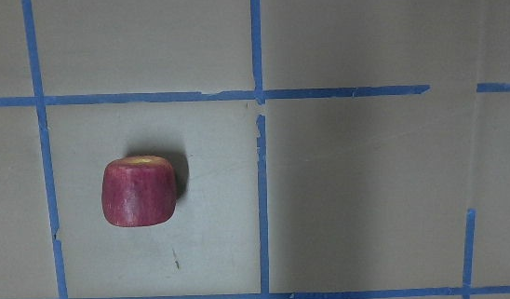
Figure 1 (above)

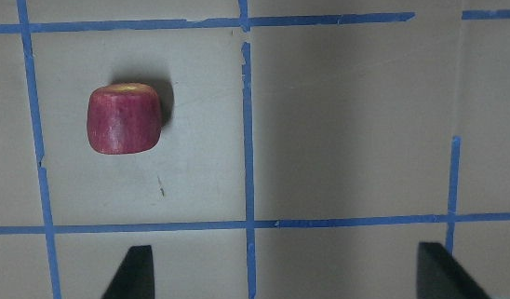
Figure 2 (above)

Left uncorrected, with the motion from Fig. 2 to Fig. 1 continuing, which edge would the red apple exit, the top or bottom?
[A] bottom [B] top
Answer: [A] bottom
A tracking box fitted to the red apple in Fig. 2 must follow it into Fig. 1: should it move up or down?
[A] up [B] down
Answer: [B] down
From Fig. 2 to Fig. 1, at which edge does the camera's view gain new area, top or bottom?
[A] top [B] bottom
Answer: [A] top
